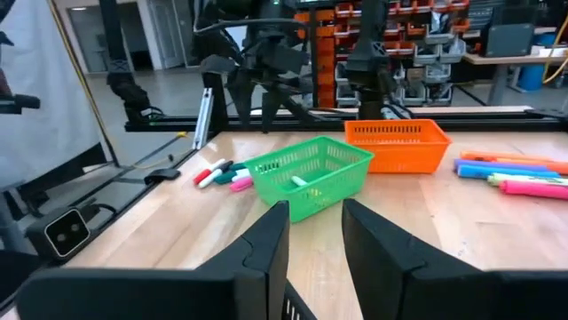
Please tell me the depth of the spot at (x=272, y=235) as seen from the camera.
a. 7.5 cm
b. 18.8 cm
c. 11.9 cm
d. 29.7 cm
a
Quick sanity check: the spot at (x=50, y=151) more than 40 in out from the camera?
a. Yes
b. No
a
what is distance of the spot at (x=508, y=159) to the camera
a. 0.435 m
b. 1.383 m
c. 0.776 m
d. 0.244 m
a
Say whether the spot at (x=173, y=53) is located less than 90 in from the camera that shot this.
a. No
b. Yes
a
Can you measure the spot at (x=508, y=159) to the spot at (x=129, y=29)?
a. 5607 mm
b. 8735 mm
a
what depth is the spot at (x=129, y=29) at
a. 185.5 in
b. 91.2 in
a
